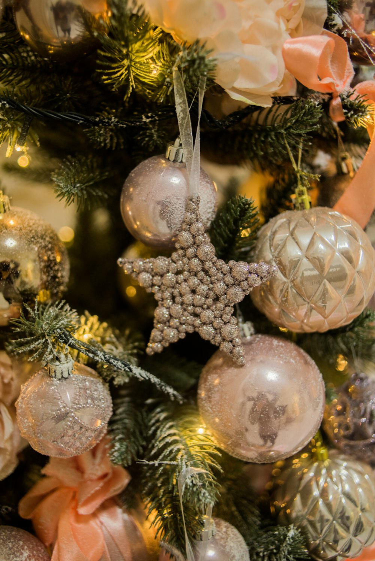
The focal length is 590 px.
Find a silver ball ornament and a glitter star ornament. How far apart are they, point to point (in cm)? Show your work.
Silver ball ornament: at (263, 400), depth: about 35.9 cm
Glitter star ornament: at (196, 289), depth: about 36.0 cm
Gap in the image plane: about 7.9 cm
Depth gap = 36.0 - 35.9 = 0.1 cm
Total distance = sqrt(gap in the image plane^2 + depth gap^2) = sqrt(7.9^2 + 0.1^2) = 7.9 cm
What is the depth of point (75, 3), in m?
0.353
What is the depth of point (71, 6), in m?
0.353
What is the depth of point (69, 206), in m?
0.480
